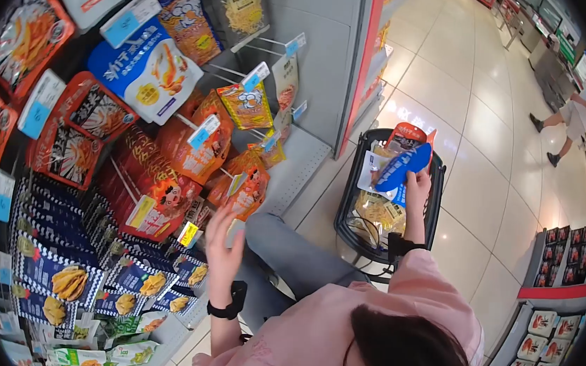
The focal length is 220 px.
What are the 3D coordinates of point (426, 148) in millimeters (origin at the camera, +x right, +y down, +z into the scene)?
(308, -79, 424)

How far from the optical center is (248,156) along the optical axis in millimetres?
807

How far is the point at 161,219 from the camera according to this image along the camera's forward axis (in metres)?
0.55

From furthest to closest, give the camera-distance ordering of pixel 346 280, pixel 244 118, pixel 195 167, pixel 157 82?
pixel 244 118
pixel 195 167
pixel 346 280
pixel 157 82

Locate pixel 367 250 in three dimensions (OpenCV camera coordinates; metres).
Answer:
(0.241, 0.217, 0.647)

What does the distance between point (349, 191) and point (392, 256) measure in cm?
30.4

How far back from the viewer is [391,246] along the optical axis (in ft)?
1.46

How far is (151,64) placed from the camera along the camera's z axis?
327 mm

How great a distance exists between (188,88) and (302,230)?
84.0cm

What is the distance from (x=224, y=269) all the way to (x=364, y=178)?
22.38 inches

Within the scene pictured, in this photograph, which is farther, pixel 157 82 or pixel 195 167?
pixel 195 167

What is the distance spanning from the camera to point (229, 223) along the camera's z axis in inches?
14.08

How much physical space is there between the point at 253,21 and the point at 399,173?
54.6 centimetres

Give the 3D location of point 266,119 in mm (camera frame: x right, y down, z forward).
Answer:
(-92, -219, 722)

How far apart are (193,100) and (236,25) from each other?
0.28 metres

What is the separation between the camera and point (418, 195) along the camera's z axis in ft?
1.35

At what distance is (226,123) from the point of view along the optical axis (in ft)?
2.17

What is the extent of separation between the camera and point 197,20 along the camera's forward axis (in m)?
0.36

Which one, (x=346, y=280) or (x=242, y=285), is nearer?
(x=242, y=285)

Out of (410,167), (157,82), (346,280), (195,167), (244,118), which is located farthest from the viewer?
(244,118)

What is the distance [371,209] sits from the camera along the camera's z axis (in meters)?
0.72

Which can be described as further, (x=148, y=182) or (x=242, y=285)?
(x=148, y=182)

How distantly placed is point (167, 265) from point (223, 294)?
0.38m
